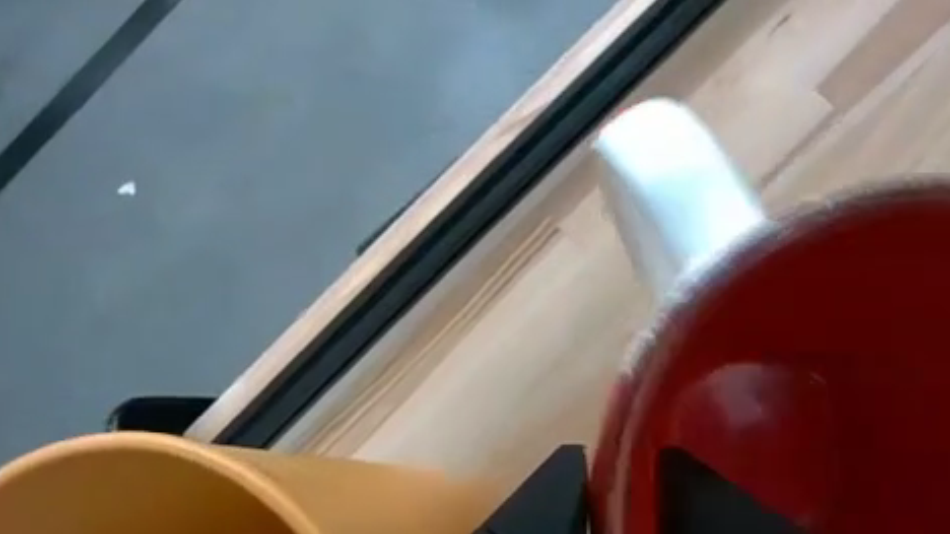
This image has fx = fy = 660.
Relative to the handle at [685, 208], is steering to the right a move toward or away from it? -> Toward
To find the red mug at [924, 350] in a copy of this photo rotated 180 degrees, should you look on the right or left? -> Left
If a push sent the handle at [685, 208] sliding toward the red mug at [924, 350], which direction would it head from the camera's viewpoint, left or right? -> Right
